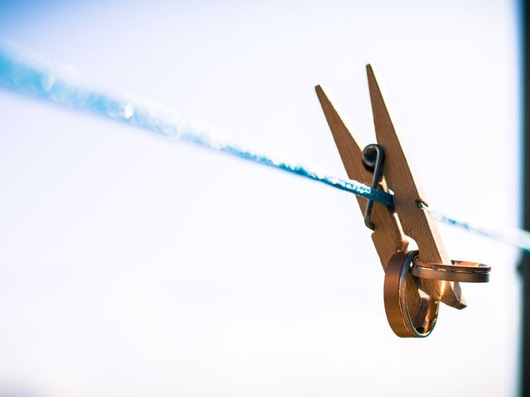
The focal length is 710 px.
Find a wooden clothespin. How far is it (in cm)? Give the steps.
Pixel: (400, 223)
Edge pixels: (368, 67), (435, 322)
Apparent size = √((435 − 368)² + (322 − 67)²) = 264 px
Actual size ≈ 6.9 cm
Depth = focal length × actual size / apparent size = 710 × 6.9 / 264 = 18.6 cm
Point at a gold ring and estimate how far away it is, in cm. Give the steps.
Pixel: (400, 299)
Edge pixels: (393, 255), (417, 337)
Apparent size = √((417 − 393)² + (337 − 255)²) = 85 px
Actual size ≈ 2.1 cm
Depth = focal length × actual size / apparent size = 710 × 2.1 / 85 = 17.5 cm
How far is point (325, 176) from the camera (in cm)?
16.1
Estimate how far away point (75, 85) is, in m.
0.12
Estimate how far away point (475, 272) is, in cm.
17.3
